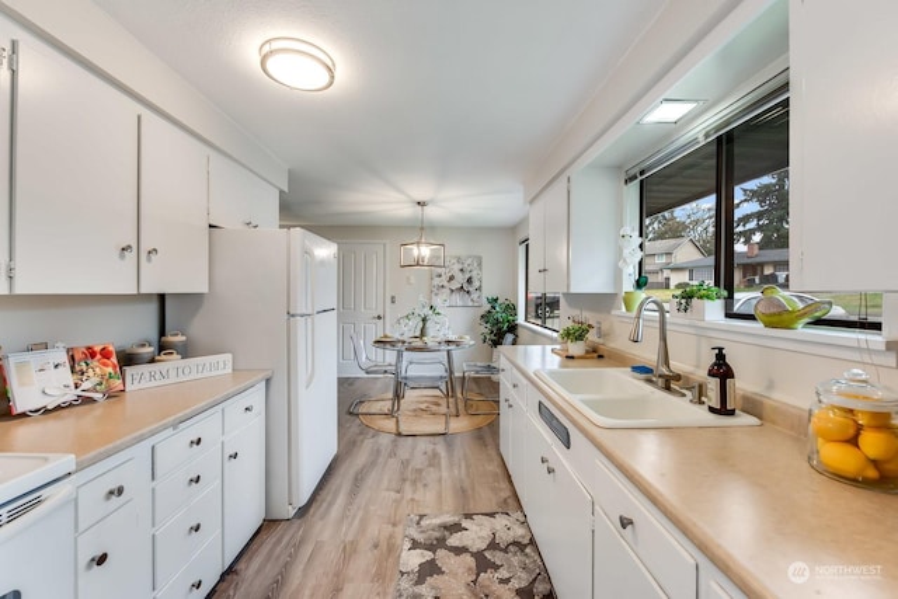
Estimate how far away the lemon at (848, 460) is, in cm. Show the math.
Edge pixels: (818, 456), (879, 473)
True span ≈ 13.6 cm
Apparent span = sqrt((879 - 818)^2 + (473 - 456)^2) = 63 px
Focal length ≈ 370 px
Distance = focal length * true span / apparent span = 370 * 13.6 / 63 = 79.9 cm
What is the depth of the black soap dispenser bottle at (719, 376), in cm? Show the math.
Edge pixels: (719, 346), (721, 415)
True span ≈ 23.2 cm
Apparent span = sqrt((721 - 719)^2 + (415 - 346)^2) = 69 px
Distance = focal length * true span / apparent span = 370 * 23.2 / 69 = 124.4 cm
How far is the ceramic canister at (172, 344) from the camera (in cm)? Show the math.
Edge pixels: (159, 343), (187, 343)
True span ≈ 15.5 cm
Apparent span = 187 - 159 = 28 px
Distance = focal length * true span / apparent span = 370 * 15.5 / 28 = 204.8 cm
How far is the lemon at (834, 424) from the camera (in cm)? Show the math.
Edge pixels: (810, 424), (857, 424)
True span ≈ 10.5 cm
Apparent span = 857 - 810 = 47 px
Distance = focal length * true span / apparent span = 370 * 10.5 / 47 = 82.7 cm
